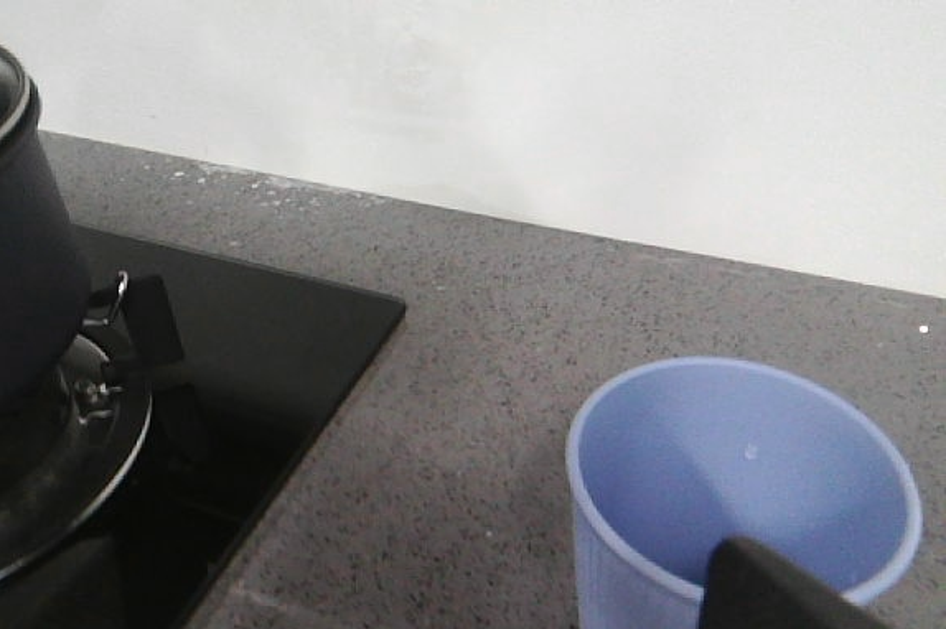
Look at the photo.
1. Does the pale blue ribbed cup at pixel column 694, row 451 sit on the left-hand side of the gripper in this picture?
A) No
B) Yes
A
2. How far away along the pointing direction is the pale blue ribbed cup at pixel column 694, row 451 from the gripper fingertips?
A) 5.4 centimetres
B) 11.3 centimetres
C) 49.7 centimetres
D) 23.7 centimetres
B
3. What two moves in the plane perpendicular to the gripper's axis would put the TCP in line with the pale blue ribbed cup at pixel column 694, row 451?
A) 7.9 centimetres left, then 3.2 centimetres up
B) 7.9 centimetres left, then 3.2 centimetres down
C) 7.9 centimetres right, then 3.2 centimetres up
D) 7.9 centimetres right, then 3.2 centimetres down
D
